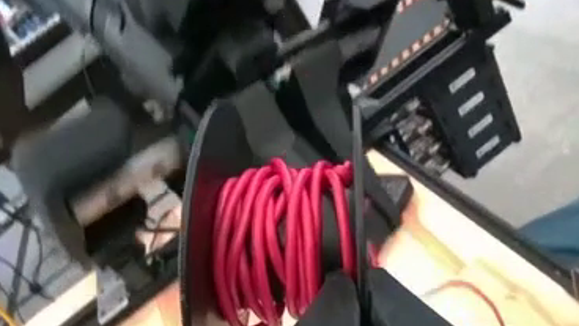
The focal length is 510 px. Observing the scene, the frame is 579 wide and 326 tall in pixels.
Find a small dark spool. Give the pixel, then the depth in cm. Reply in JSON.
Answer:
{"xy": [279, 238], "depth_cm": 11.7}

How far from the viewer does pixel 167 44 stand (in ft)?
0.69

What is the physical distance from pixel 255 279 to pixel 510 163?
63.73 inches

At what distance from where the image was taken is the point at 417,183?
603mm

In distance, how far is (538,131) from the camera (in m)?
1.60

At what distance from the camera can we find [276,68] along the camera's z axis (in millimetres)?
218

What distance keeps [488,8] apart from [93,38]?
636mm

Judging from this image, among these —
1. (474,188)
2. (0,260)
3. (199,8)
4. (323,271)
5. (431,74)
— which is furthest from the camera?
(0,260)

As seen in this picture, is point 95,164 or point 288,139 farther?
point 288,139

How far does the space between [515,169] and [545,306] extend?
1.24 m

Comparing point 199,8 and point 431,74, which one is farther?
point 431,74

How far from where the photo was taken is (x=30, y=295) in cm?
279.3

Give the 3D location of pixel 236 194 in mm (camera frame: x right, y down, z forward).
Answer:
(-12, 8, 122)

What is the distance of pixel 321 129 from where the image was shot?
0.21 metres

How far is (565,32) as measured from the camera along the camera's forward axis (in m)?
1.92

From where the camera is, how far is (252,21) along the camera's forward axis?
0.704 feet

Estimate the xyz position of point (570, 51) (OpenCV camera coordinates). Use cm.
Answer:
(101.4, -40.2, 181.4)

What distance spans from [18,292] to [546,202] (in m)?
2.80
